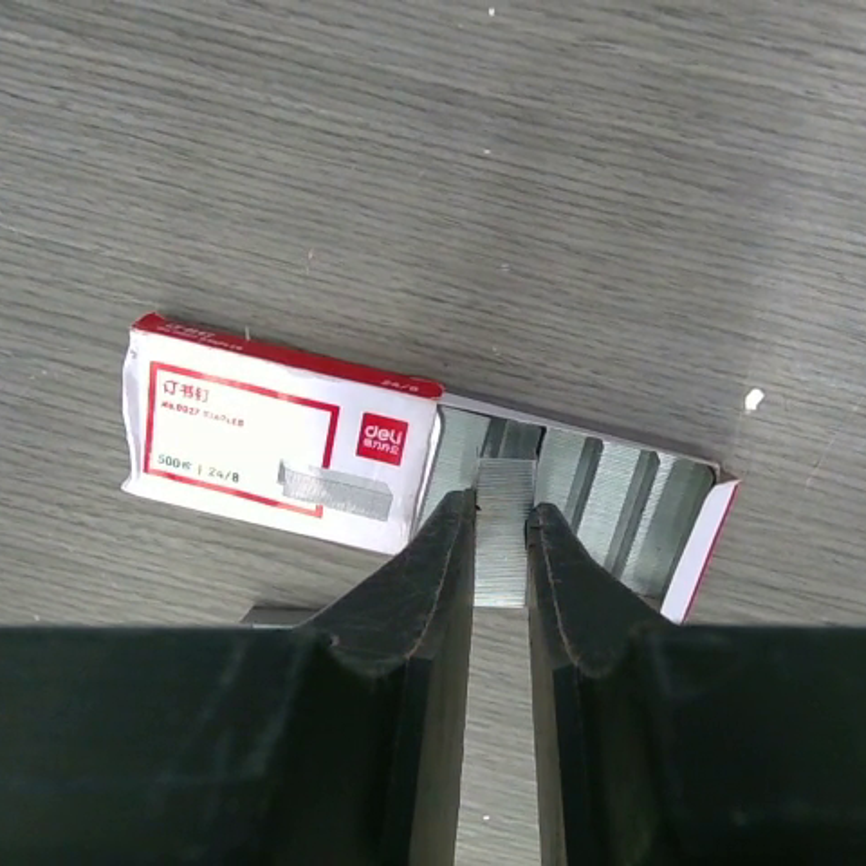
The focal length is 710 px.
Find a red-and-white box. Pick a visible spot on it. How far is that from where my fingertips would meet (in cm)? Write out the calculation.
Where the fingertips would meet: pixel (500, 517), depth ≈ 14.9 cm
Red-and-white box: pixel (267, 433), depth ≈ 15.4 cm
Ahead = object depth − fingertip depth = 15.4 − 14.9 = 0.5 cm
Right of the fingertips ≈ -5.1 cm
Down from the fingertips ≈ -1.8 cm
Straight-line distance = √(ahead² + right² + down²) = √(0.5² + (-5.1)² + (-1.8)²) = 5.4 cm
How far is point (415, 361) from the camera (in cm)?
15.9
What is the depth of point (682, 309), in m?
0.151
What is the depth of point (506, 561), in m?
0.147
